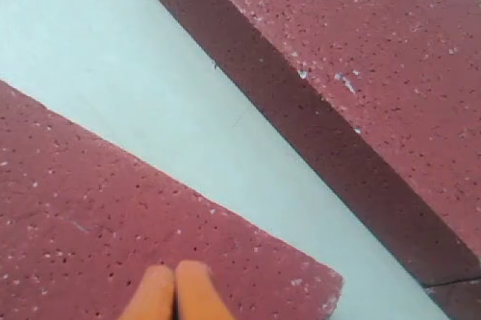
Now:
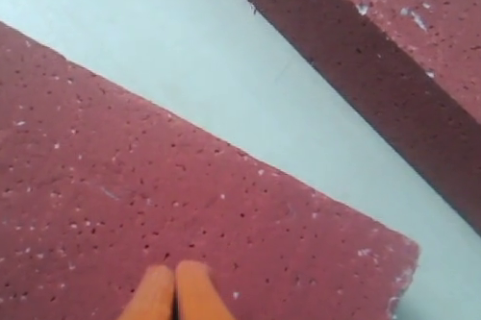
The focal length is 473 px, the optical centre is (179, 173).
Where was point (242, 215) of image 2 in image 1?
[195, 249]
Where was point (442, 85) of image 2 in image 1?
[366, 140]
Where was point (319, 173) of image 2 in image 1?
[268, 211]
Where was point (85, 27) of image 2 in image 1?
[63, 74]
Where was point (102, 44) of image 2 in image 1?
[78, 90]
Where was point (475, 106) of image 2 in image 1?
[394, 158]
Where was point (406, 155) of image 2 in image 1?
[342, 197]
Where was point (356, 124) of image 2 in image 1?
[300, 168]
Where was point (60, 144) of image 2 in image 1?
[38, 183]
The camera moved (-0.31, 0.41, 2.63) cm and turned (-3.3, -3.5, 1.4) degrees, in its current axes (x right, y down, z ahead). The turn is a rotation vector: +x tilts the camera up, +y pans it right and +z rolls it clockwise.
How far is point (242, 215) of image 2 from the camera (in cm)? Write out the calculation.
Match in image 1: (195, 249)
Lens distortion: small
With the camera's turn undone = (195, 249) rotated by (3.3, 3.5, -1.4) degrees = (225, 221)
Shift in x = 225 - 242 = -17 px
Pixels from centre = 225 - 179 = 46 px
Depth = (focal length · move right - pixels from centre · move ahead) / shift = (473 · (-0.31) - 46 · 2.63) / (-17) = (-146.63 - 120.98) / (-17) = -267.61 / (-17) = 15.7 cm
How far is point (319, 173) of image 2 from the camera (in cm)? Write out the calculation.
Match in image 1: (268, 211)
Lens distortion: small
With the camera's turn undone = (268, 211) rotated by (3.3, 3.5, -1.4) degrees = (299, 181)
Shift in x = 299 - 319 = -20 px
Pixels from centre = 299 - 179 = 120 px
Depth = (focal length · move right - pixels from centre · move ahead) / shift = (473 · (-0.31) - 120 · 2.63) / (-20) = (-146.63 - 315.6) / (-20) = -462.23 / (-20) = 23.1 cm
